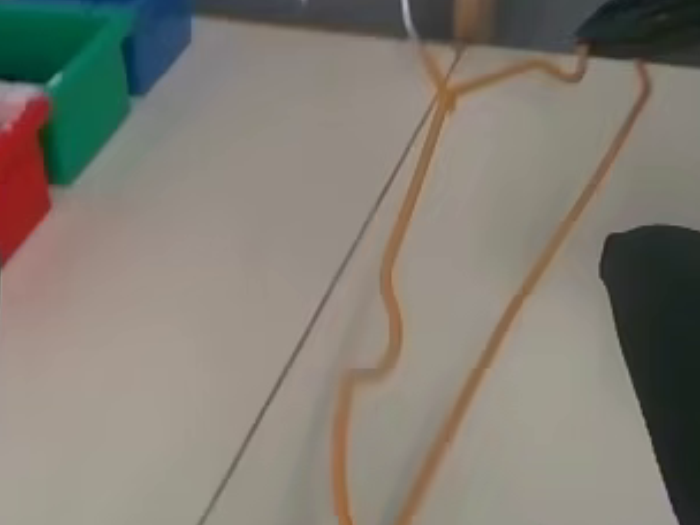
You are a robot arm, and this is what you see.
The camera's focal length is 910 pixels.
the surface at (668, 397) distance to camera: 9.4 centimetres
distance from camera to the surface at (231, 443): 42.1 centimetres
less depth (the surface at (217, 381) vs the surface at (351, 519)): the surface at (351, 519)
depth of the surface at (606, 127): 61.1 centimetres
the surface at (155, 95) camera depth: 69.1 centimetres
